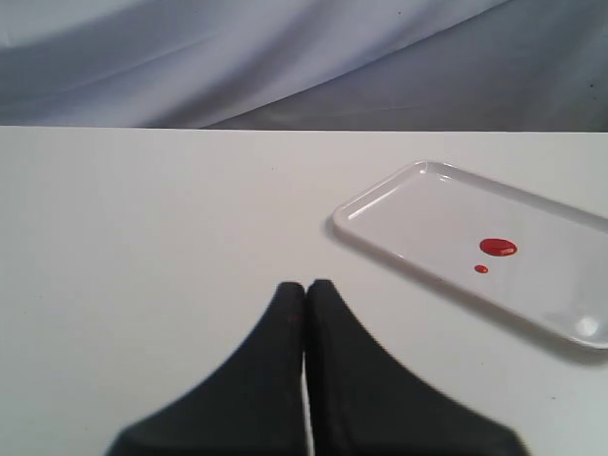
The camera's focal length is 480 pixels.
[request] Camera-to-tray at <401, 202> range?
Options: 97cm | 52cm
[reply] 52cm
[request] I'm trying to tell which is farther from the camera, the point at <100, 239> or the point at <167, 336>.
Options: the point at <100, 239> | the point at <167, 336>
[reply] the point at <100, 239>
[request] Range to the point at <385, 260>?
Options: 44cm | 22cm | 11cm | 88cm
[reply] 44cm
[request] The tray at <401, 202> is how far from the point at <201, 313>?
Options: 44cm | 25cm
[reply] 25cm
[request] the point at <169, 326> or the point at <28, 11> nearer to camera
Options: the point at <28, 11> | the point at <169, 326>
[reply] the point at <169, 326>
[request] Need depth of the point at <201, 313> from the camera.
Options: 24cm | 39cm | 97cm | 61cm
[reply] 39cm
[request] Tell me if the point at <42, 274> is nearer to the camera than 100cm.
Options: No | Yes
[reply] Yes
